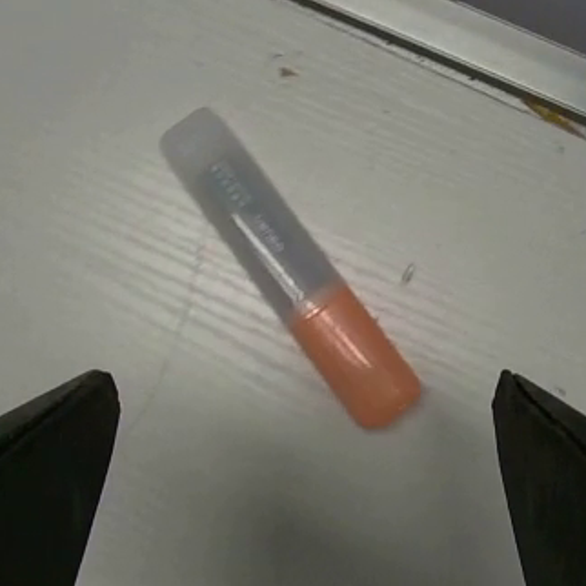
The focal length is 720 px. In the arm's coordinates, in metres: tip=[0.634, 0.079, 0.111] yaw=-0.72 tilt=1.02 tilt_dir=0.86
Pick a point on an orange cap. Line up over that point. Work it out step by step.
Orange cap: at (339, 333)
Spot straight below the gripper: (318, 398)
Error right in the image ≈ 0.007 m
Error up in the image ≈ 0.019 m
Image right, in the arm's axes = (cos(yaw), sin(yaw)) = (cos(-0.72), sin(-0.72)) = (0.752, -0.659)
Image up, in the arm's axes = (-sin(yaw), cos(yaw)) = (0.659, 0.752)
Move = error right × image right + error up × image up = 0.007 × (0.752, -0.659) + 0.019 × (0.659, 0.752) = (0.018, 0.010) m
Goal = tip + move = (0.634, 0.079) + (0.018, 0.010) = (0.652, 0.089) m
Distance to move = √(0.018² + 0.010²) = 0.021 m
Lined up before the move (within 0.02 m)? 0.021 ≥ 0.02, so no
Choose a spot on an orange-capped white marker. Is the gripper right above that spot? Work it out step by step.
Orange-capped white marker: at (290, 270)
Spot straight below the gripper: (318, 398)
Error right in the image ≈ -0.009 m
Error up in the image ≈ 0.042 m
Image right, in the arm's axes = (cos(yaw), sin(yaw)) = (cos(-0.72), sin(-0.72)) = (0.752, -0.659)
Image up, in the arm's axes = (-sin(yaw), cos(yaw)) = (0.659, 0.752)
Move = error right × image right + error up × image up = -0.009 × (0.752, -0.659) + 0.042 × (0.659, 0.752) = (0.021, 0.038) m
Goal = tip + move = (0.634, 0.079) + (0.021, 0.038) = (0.655, 0.117) m
Distance to move = √(0.021² + 0.038²) = 0.043 m
Lined up (within 0.02 m)? 0.043 ≥ 0.02, so no
